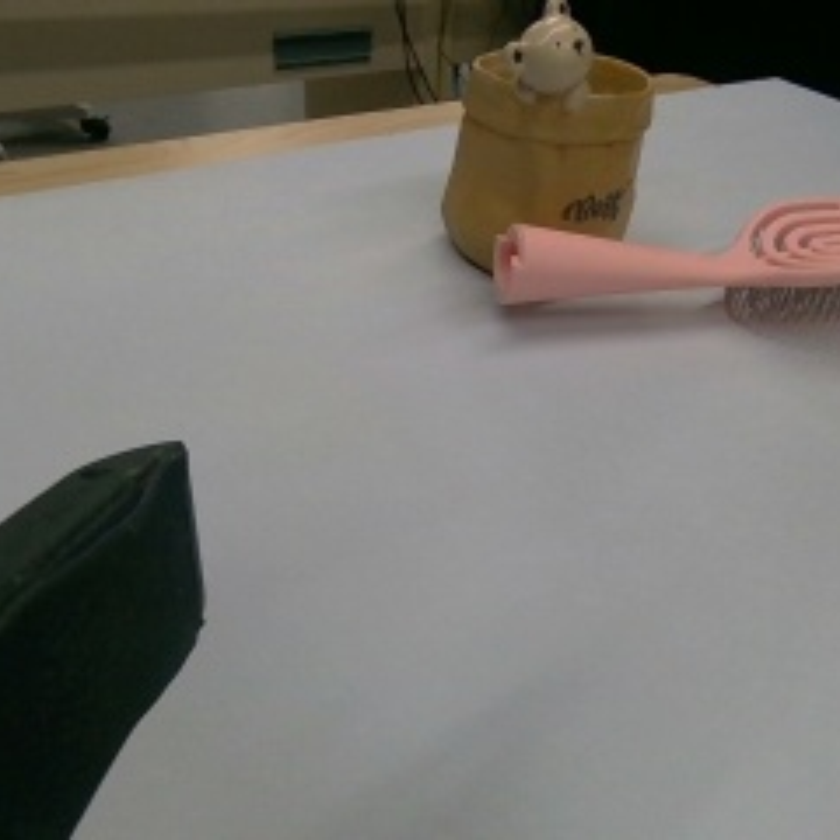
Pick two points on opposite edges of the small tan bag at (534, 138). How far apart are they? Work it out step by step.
Physical size ≈ 7.5 cm
Edge pixels: (460, 124), (639, 158)
Size in pixels = √((639 − 460)² + (158 − 124)²) = 182 px
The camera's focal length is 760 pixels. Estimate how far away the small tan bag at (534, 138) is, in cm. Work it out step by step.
Distance = focal length × physical size / size in pixels = 760 × 7.5 / 182 = 31.3 cm
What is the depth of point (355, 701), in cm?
17.0
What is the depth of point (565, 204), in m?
0.306
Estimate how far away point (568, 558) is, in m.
0.210
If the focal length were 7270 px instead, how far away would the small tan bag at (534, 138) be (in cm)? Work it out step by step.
Distance = focal length × physical size / size in pixels = 7270 × 7.5 / 182 = 299.6 cm
